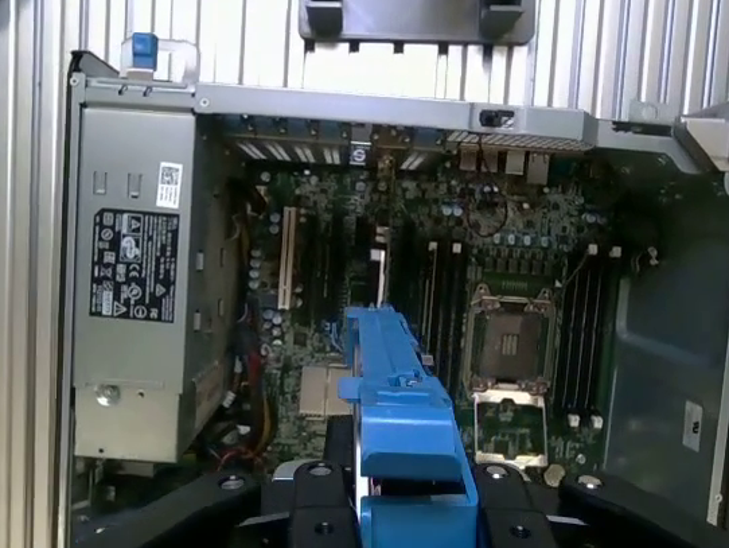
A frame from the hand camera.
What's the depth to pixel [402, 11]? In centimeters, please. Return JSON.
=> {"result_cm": 47}
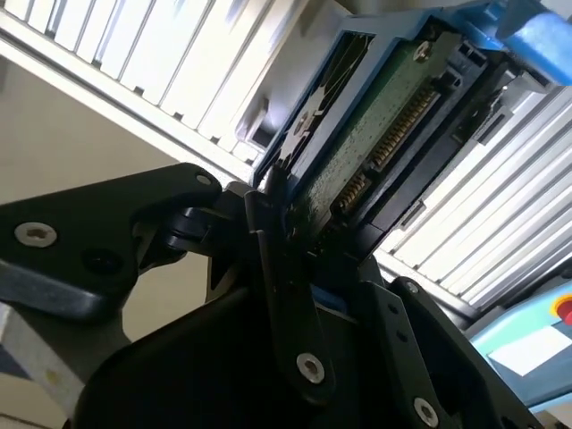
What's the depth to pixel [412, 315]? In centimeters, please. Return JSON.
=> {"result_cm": 11}
